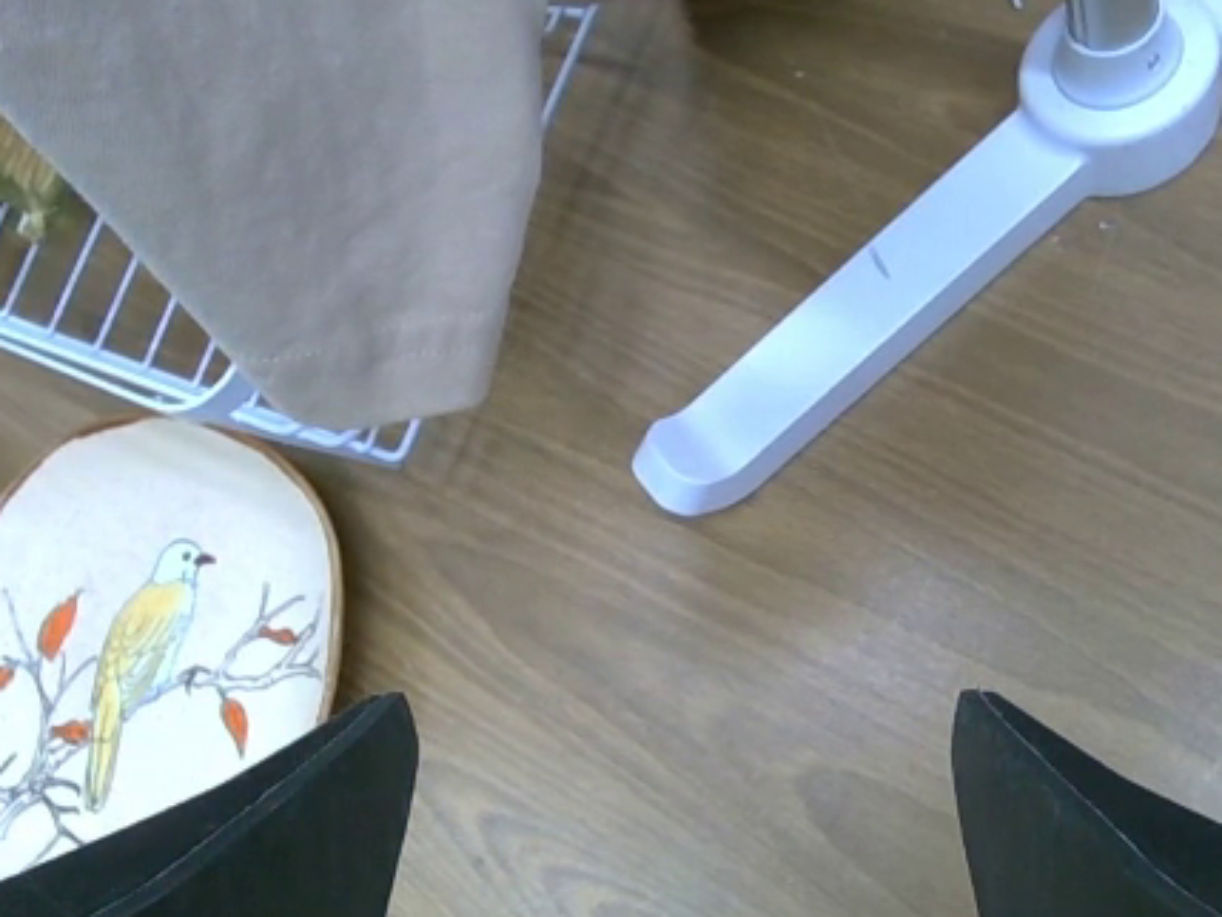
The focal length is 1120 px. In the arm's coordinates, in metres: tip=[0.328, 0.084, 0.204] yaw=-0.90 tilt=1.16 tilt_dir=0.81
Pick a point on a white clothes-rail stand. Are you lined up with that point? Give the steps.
White clothes-rail stand: pixel (1123, 69)
Spot straight below the gripper: (915, 804)
Gap right in the image ≈ 0.078 m
Gap up in the image ≈ 0.195 m
Image right, in the arm's axes = (cos(yaw), sin(yaw)) = (cos(-0.90), sin(-0.90)) = (0.622, -0.783)
Image up, in the arm's axes = (-sin(yaw), cos(yaw)) = (0.783, 0.622)
Move = gap right · image right + gap up · image up = 0.078 · (0.622, -0.783) + 0.195 · (0.783, 0.622) = (0.201, 0.060) m
Target = tip + move = (0.328, 0.084) + (0.201, 0.060) = (0.529, 0.144) m
Distance to move = √(0.201² + 0.060²) = 0.210 m
Lined up (within 0.02 m)? 0.210 ≥ 0.02, so no
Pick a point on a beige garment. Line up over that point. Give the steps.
Beige garment: pixel (280, 75)
Spot straight below the gripper: (915, 804)
Gap right in the image ≈ -0.076 m
Gap up in the image ≈ 0.122 m
Image right, in the arm's axes = (cos(yaw), sin(yaw)) = (cos(-0.90), sin(-0.90)) = (0.622, -0.783)
Image up, in the arm's axes = (-sin(yaw), cos(yaw)) = (0.783, 0.622)
Move = gap right · image right + gap up · image up = -0.076 · (0.622, -0.783) + 0.122 · (0.783, 0.622) = (0.048, 0.135) m
Target = tip + move = (0.328, 0.084) + (0.048, 0.135) = (0.376, 0.219) m
Distance to move = √(0.048² + 0.135²) = 0.143 m
Lined up already (within 0.02 m)? 0.143 ≥ 0.02, so no
